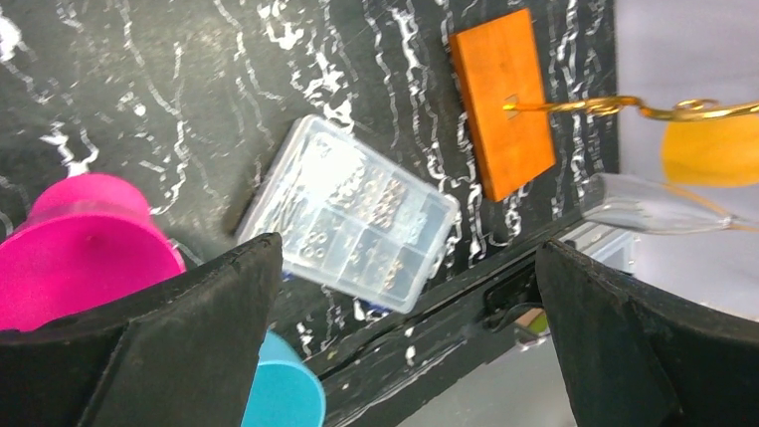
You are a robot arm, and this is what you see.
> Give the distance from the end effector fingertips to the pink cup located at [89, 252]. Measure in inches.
Looks like 9.7 inches.
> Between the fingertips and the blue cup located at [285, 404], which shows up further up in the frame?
In the frame, the fingertips appear further up.
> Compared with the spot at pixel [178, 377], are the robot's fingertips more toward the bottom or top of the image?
The robot's fingertips are closer to the top edge than the spot at pixel [178, 377].
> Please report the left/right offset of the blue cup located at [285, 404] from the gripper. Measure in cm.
Probably 8.6 centimetres to the left.
